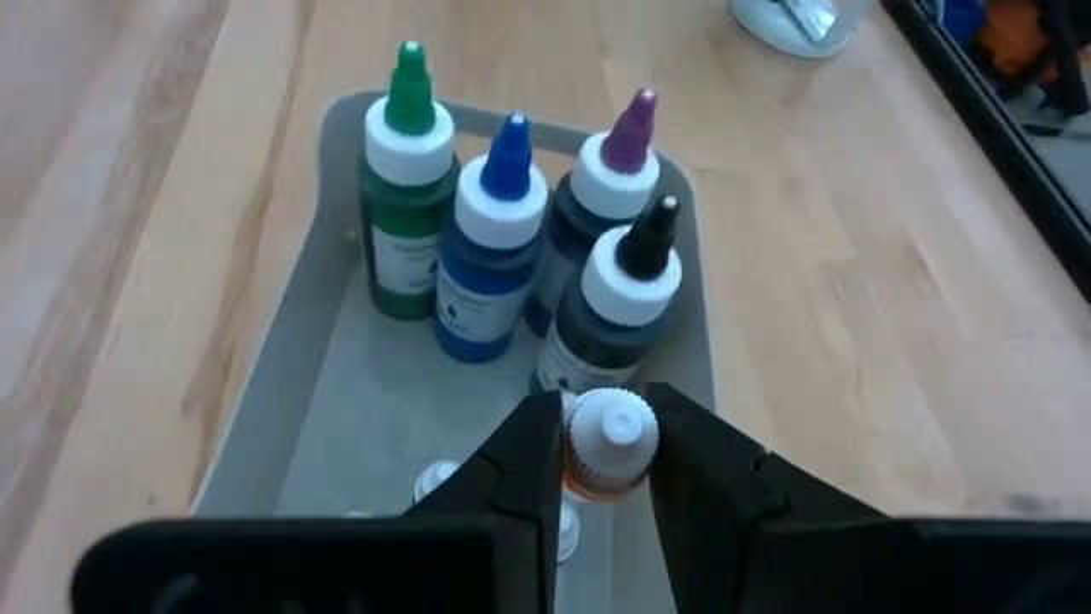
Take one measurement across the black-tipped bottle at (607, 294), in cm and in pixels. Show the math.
Real size ≈ 3.1 cm
Edge pixels: (570, 280), (662, 315)
Size in pixels = √((662 − 570)² + (315 − 280)²) = 98 px
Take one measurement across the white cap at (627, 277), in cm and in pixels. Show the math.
Real size ≈ 2.6 cm
Edge pixels: (589, 257), (669, 300)
Size in pixels = √((669 − 589)² + (300 − 257)²) = 91 px
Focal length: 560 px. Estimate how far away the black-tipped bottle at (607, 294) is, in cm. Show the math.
Distance from the camera = focal length × real size / size in pixels = 560 × 3.1 / 98 = 17.7 cm
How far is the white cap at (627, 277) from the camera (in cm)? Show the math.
Distance from the camera = focal length × real size / size in pixels = 560 × 2.6 / 91 = 16.0 cm
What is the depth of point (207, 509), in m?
0.146
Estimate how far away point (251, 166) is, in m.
0.272
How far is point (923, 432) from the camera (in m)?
0.271
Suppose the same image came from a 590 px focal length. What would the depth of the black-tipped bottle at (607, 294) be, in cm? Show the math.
Distance from the camera = focal length × real size / size in pixels = 590 × 3.1 / 98 = 18.7 cm
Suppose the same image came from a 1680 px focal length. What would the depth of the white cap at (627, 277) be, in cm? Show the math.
Distance from the camera = focal length × real size / size in pixels = 1680 × 2.6 / 91 = 48.0 cm
